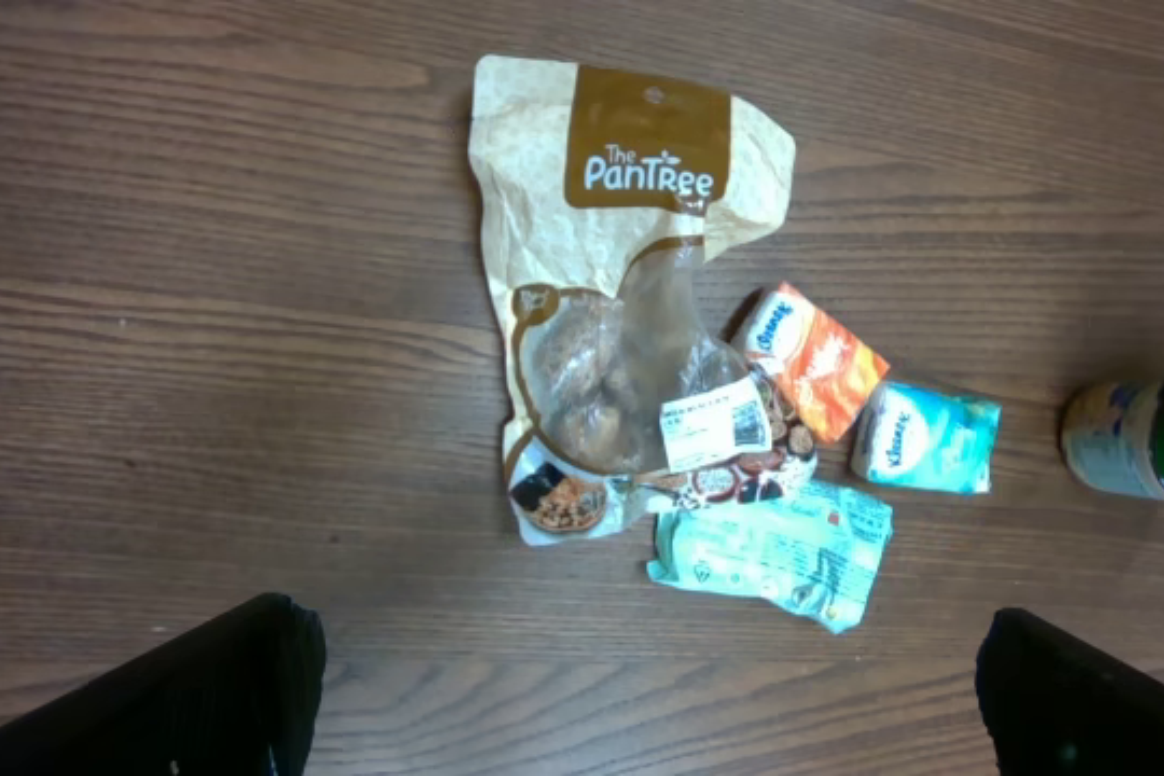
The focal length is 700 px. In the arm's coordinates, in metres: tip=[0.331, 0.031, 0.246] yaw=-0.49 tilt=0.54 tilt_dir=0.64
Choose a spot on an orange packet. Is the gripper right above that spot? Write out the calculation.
Orange packet: pixel (800, 345)
Spot straight below the gripper: (512, 476)
Offset right in the image ≈ 0.139 m
Offset up in the image ≈ 0.063 m
Image right, in the arm's axes = (cos(yaw), sin(yaw)) = (cos(-0.49), sin(-0.49)) = (0.882, -0.471)
Image up, in the arm's axes = (-sin(yaw), cos(yaw)) = (0.471, 0.882)
Move = offset right × image right + offset up × image up = 0.139 × (0.882, -0.471) + 0.063 × (0.471, 0.882) = (0.152, -0.010) m
Goal = tip + move = (0.331, 0.031) + (0.152, -0.010) = (0.483, 0.021) m
Length of the move = √(0.152² + (-0.010)²) = 0.152 m
Lined up (within 0.02 m)? 0.152 ≥ 0.02, so no
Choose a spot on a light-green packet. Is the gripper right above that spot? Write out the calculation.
Light-green packet: pixel (785, 550)
Spot straight below the gripper: (512, 476)
Offset right in the image ≈ 0.133 m
Offset up in the image ≈ -0.038 m
Image right, in the arm's axes = (cos(yaw), sin(yaw)) = (cos(-0.49), sin(-0.49)) = (0.882, -0.471)
Image up, in the arm's axes = (-sin(yaw), cos(yaw)) = (0.471, 0.882)
Move = offset right × image right + offset up × image up = 0.133 × (0.882, -0.471) + (-0.038) × (0.471, 0.882) = (0.099, -0.096) m
Goal = tip + move = (0.331, 0.031) + (0.099, -0.096) = (0.430, -0.065) m
Length of the move = √(0.099² + (-0.096)²) = 0.138 m
Lined up (within 0.02 m)? 0.138 ≥ 0.02, so no
